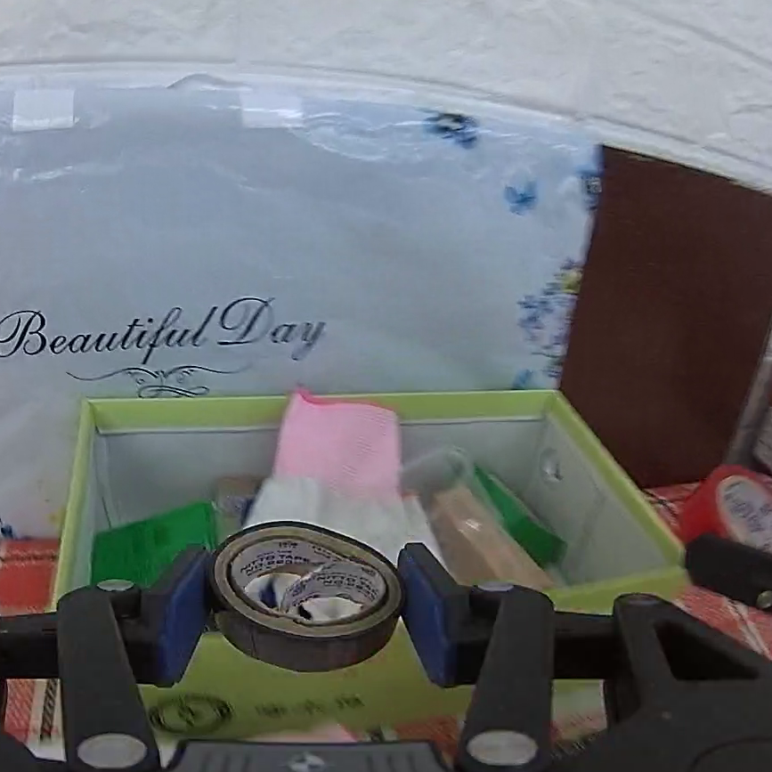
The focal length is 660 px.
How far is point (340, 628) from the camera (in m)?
0.124
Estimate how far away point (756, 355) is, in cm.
43.4
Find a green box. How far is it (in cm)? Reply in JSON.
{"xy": [148, 459], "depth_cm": 36.4}
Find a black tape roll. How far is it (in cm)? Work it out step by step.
Position in the image: (331, 564)
Endpoints: (211, 567), (394, 628)
Size in pixels = √((394 − 211)² + (628 − 567)²) = 193 px
Real size ≈ 4.0 cm
Distance = focal length × real size / size in pixels = 660 × 4.0 / 193 = 13.7 cm
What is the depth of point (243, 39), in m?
0.292
